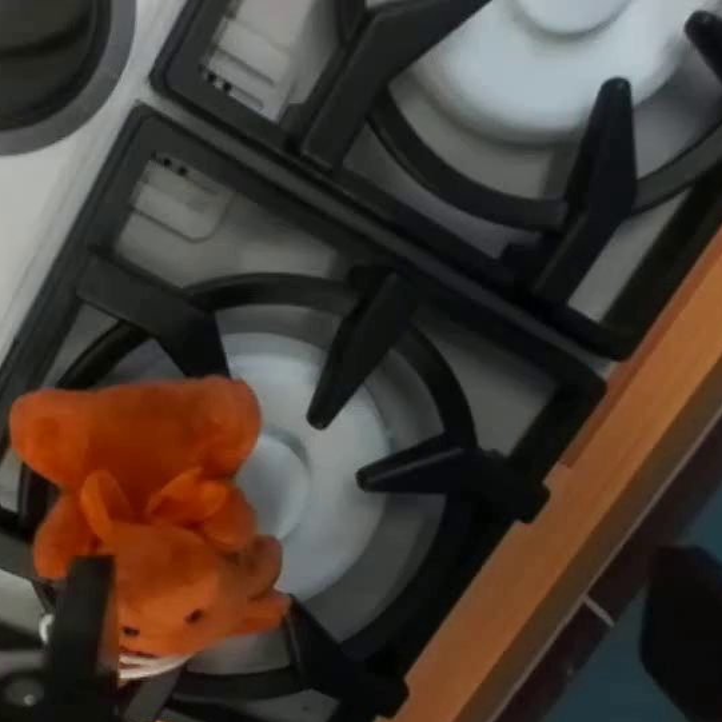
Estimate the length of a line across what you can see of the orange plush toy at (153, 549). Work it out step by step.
Physical span ≈ 5.9 cm
Endpoints: (129, 385), (170, 663)
Apparent span = √((170 − 129)² + (663 − 385)²) = 281 px
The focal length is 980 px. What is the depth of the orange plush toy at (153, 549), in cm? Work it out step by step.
Depth = focal length × physical span / apparent span = 980 × 5.9 / 281 = 20.6 cm
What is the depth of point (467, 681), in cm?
29.2
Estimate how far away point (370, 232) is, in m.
0.215
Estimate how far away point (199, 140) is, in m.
0.203
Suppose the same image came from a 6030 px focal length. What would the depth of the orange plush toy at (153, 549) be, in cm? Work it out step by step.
Depth = focal length × physical span / apparent span = 6030 × 5.9 / 281 = 126.6 cm
